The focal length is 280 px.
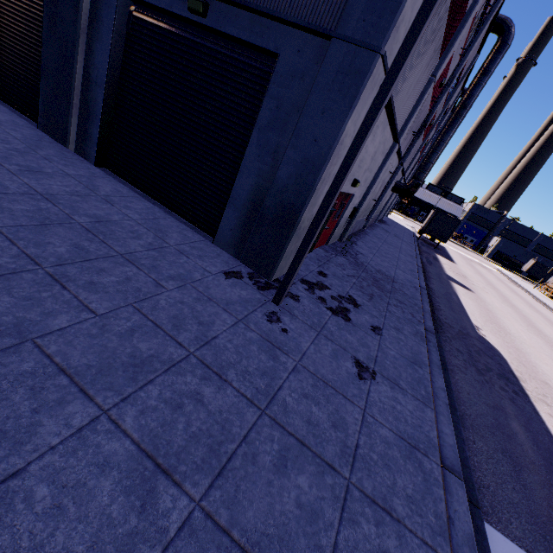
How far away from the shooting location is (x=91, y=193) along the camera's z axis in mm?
6777

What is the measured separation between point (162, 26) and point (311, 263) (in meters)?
7.52

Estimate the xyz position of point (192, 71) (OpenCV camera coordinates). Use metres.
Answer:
(-2.12, -5.18, 6.97)

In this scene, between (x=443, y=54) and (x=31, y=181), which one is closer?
(x=31, y=181)

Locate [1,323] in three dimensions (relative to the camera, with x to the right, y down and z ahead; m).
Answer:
(-3.08, 0.53, 3.09)

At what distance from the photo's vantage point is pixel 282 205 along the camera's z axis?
20.3 ft

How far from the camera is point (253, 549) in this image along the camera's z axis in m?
2.34

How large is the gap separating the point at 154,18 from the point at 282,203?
606cm

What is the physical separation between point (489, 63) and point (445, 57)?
46.9 feet

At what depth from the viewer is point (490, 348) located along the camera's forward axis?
10.3m

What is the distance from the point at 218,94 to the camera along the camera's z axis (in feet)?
22.4

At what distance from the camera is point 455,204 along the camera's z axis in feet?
260

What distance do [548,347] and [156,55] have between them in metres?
20.9

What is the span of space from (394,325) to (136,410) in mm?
6757

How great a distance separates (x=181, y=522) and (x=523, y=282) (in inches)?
2255

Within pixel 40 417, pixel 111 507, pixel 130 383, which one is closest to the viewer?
pixel 111 507

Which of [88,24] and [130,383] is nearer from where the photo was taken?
[130,383]

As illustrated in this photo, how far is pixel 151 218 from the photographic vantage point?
704 cm

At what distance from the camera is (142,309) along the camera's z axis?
4176 mm

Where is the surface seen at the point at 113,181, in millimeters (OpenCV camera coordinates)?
(-4777, -2800, 8109)

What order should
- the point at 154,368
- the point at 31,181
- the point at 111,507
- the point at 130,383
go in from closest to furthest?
the point at 111,507 < the point at 130,383 < the point at 154,368 < the point at 31,181

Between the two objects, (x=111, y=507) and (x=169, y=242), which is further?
(x=169, y=242)

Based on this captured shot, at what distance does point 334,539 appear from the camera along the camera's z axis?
2658 millimetres
